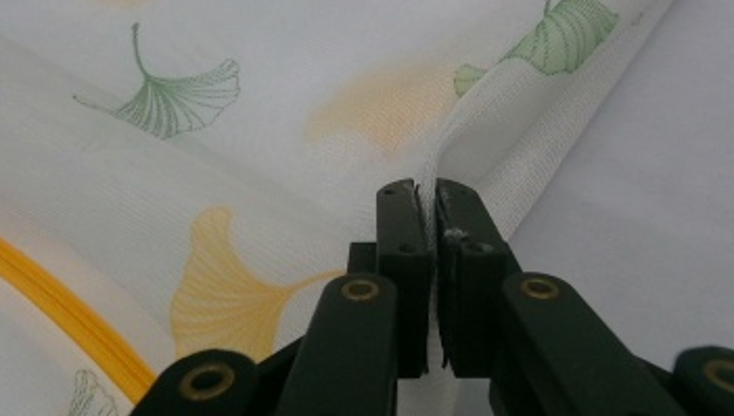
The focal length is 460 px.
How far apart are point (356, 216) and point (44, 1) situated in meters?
0.196

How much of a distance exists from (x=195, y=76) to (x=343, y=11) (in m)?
0.069

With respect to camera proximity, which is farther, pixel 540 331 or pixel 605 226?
pixel 605 226

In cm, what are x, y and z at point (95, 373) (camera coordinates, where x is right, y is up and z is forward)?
(-8.3, -5.1, 14.4)

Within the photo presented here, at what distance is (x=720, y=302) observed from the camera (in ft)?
0.404

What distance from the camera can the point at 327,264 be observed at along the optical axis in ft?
0.483

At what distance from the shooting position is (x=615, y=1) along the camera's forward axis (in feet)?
0.522

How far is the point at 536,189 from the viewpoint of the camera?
0.449 ft

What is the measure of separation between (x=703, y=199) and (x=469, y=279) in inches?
4.18

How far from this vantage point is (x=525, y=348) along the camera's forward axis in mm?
62

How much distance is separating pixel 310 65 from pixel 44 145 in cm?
11.4

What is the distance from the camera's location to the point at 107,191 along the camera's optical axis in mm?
184

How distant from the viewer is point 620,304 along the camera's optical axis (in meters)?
0.128

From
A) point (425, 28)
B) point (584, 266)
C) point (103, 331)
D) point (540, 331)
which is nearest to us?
point (540, 331)

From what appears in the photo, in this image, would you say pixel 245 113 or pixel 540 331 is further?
pixel 245 113

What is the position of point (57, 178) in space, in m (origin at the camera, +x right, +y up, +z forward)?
(-0.122, 0.012, 0.187)

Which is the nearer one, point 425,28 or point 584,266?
point 584,266

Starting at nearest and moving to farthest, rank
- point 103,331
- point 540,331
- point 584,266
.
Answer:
point 540,331, point 584,266, point 103,331

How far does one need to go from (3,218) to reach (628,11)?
0.823 feet

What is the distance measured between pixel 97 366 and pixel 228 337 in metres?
0.043

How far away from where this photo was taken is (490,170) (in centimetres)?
13.3

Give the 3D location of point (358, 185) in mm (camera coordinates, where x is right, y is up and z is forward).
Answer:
(-3, 8, 166)

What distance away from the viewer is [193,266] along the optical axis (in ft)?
0.555
